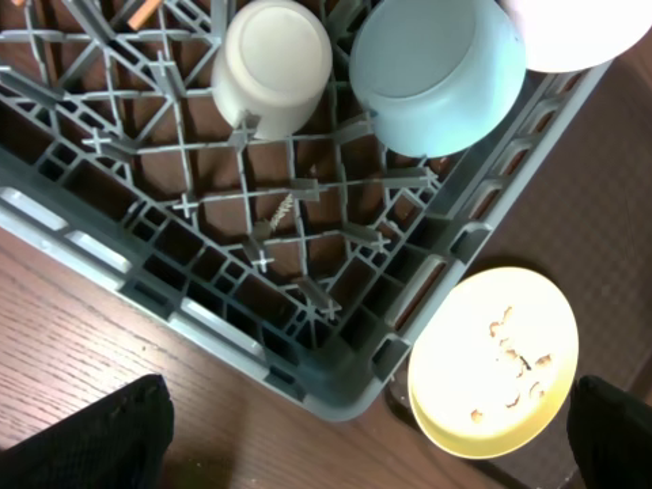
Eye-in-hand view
please estimate depth for the spot at pixel (243, 463)
Report lengths in m. No need to be exact. Number only.
0.38

Work out how far the spot at pixel (459, 260) is from the camera's viewpoint. Report lengths in m. No need to be exact. Number only.
0.29

Under 0.1 m from the camera, the spot at pixel (414, 64)?
no

Compute the depth of the spot at pixel (548, 110) in camera coordinates. Report lengths in m. No need to be exact. Number only.
0.31

Using depth, how far is the spot at pixel (459, 260) from the spot at pixel (414, 64) (m)? No need to be exact. Number only.
0.13

